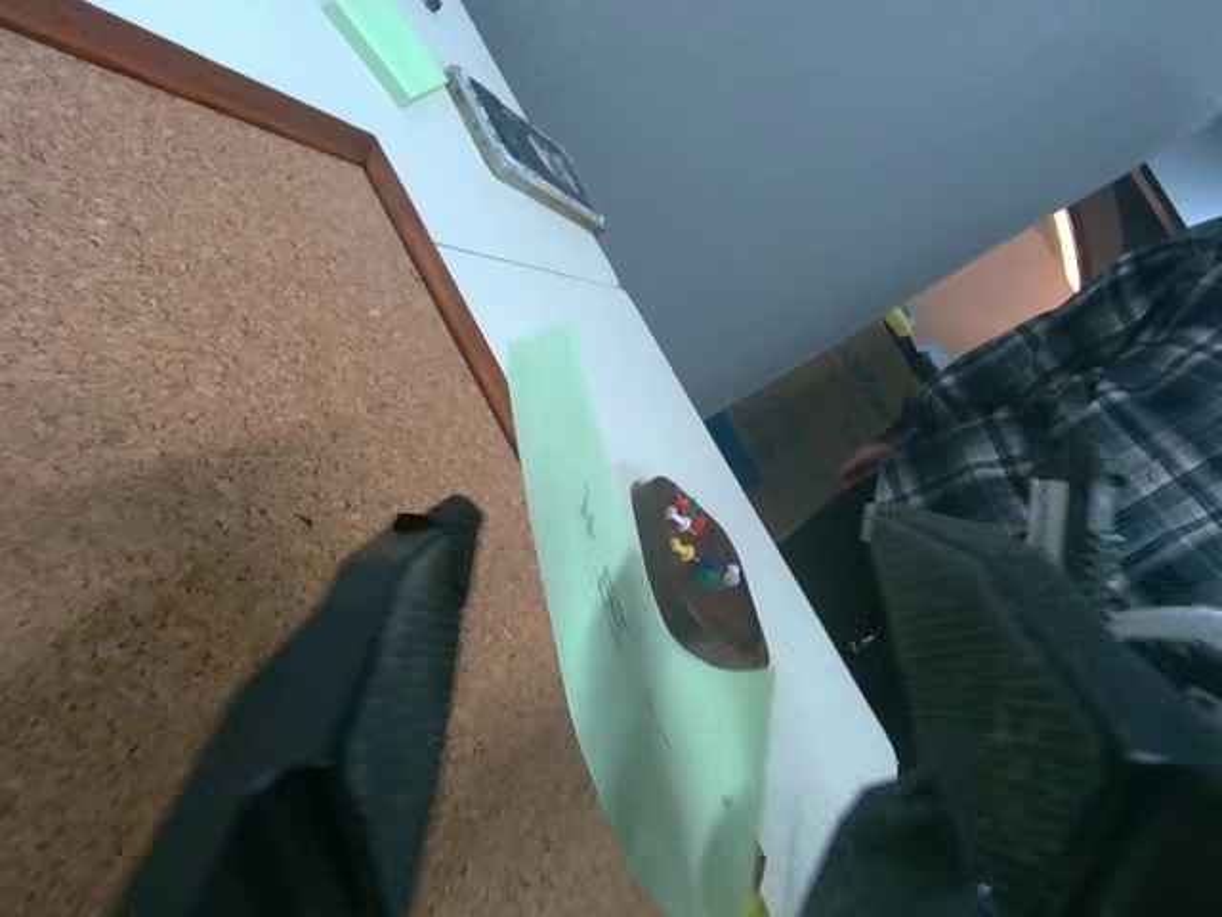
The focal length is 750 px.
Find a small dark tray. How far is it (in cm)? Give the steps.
Location: (736, 631)
Endpoints: (664, 479), (727, 669)
Apparent size = sqrt((727 - 664)**2 + (669 - 479)**2) = 200 px
Actual size ~ 10.3 cm
Distance = focal length * actual size / apparent size = 750 * 10.3 / 200 = 38.6 cm
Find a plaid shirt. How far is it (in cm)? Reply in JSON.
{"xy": [1091, 423], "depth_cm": 67.2}
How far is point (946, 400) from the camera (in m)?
0.730
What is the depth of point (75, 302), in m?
0.139
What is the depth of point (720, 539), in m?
0.401
